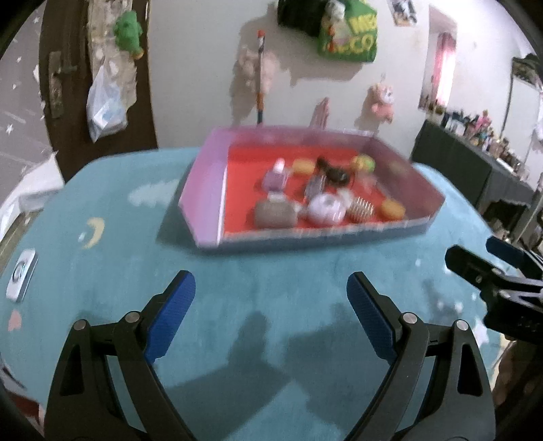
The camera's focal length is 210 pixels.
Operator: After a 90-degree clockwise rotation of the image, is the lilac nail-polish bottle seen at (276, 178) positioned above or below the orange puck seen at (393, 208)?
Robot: Above
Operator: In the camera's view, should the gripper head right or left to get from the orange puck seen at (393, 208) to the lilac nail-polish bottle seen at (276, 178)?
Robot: Left
